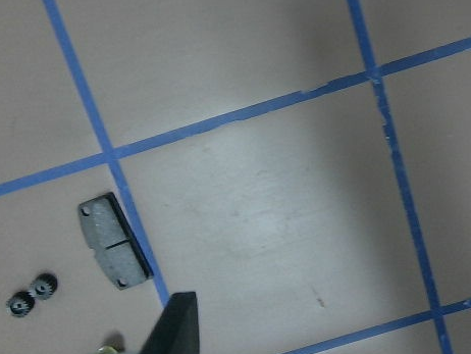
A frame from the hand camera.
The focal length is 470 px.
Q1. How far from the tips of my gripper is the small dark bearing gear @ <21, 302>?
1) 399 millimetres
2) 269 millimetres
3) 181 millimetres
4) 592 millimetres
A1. 1)

